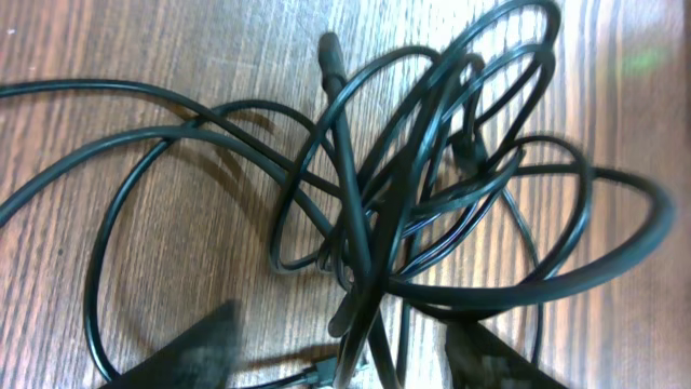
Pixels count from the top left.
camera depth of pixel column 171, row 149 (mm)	127
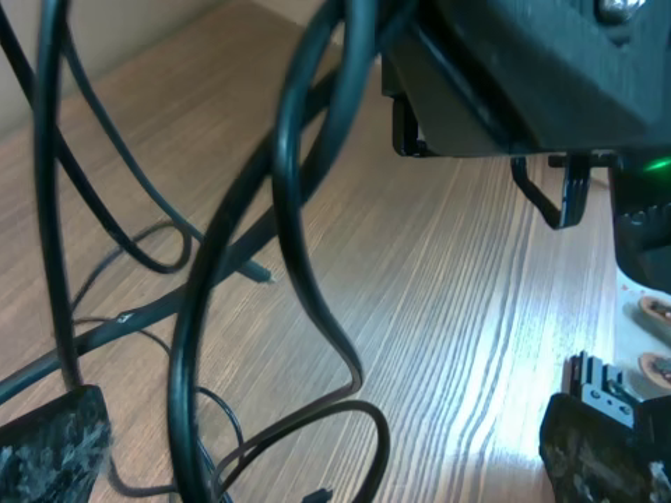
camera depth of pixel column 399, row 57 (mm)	87
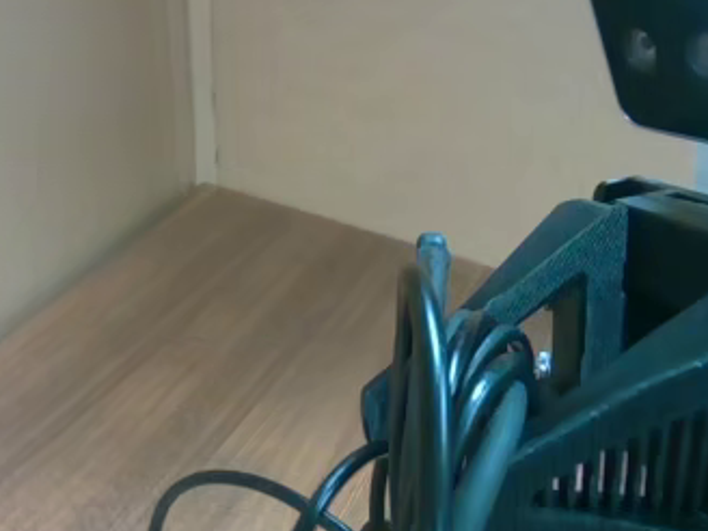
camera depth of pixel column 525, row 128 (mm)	741
